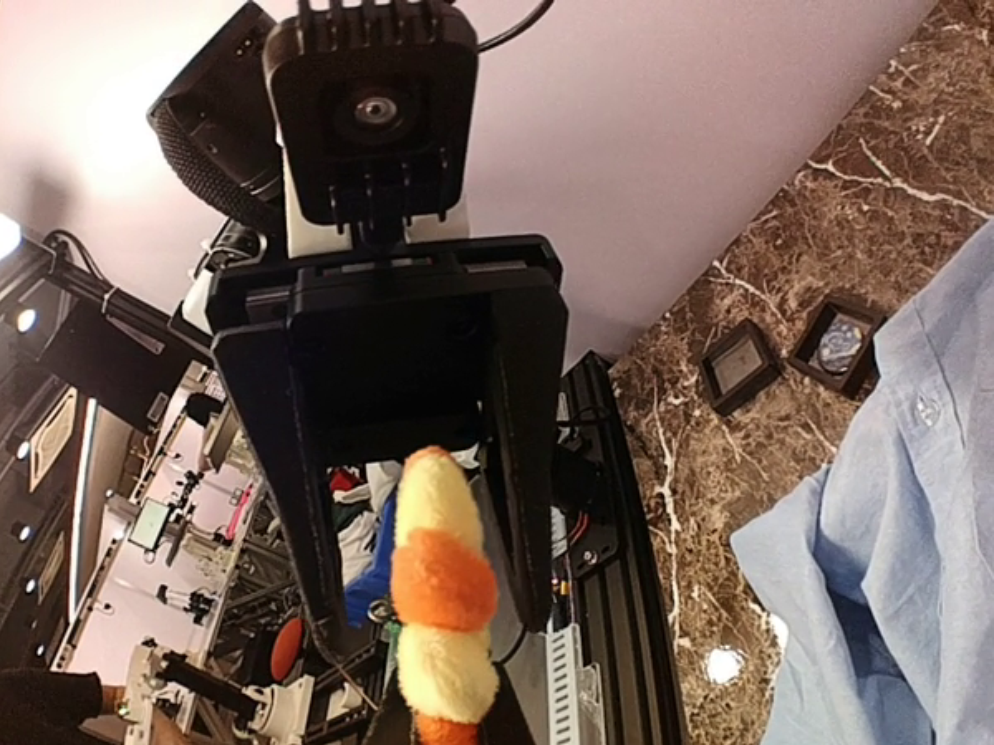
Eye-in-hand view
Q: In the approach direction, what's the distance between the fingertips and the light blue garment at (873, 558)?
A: 9.5 centimetres.
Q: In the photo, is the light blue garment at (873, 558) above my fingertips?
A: Yes.
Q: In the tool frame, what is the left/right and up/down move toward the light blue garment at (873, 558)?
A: Right by 20.0 centimetres and down by 7.2 centimetres.
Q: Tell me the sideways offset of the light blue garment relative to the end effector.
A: Right by 20.0 centimetres.
